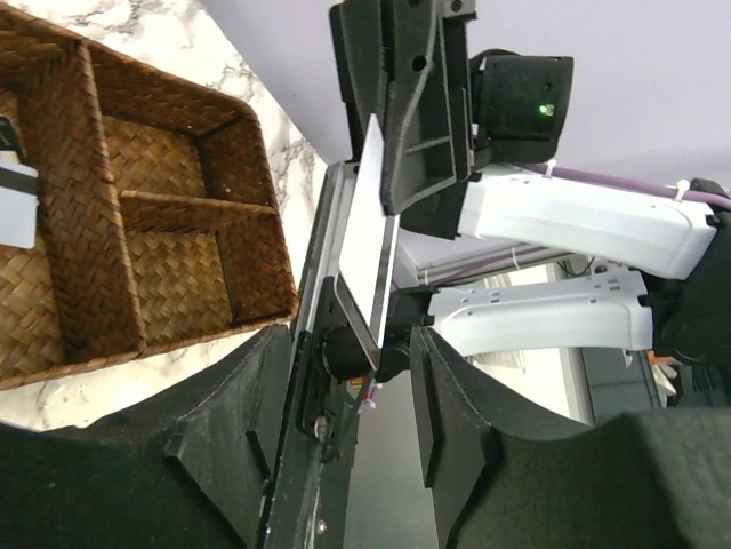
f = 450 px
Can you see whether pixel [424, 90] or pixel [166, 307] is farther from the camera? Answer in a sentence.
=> I'd go with pixel [166, 307].
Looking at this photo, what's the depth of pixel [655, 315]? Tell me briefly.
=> Somewhere near 14.2 in.
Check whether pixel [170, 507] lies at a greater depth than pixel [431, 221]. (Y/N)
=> N
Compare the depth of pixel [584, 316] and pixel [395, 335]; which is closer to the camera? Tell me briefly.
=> Pixel [584, 316], by the look of it.
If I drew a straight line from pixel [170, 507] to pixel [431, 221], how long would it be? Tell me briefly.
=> Just about 12.2 in.
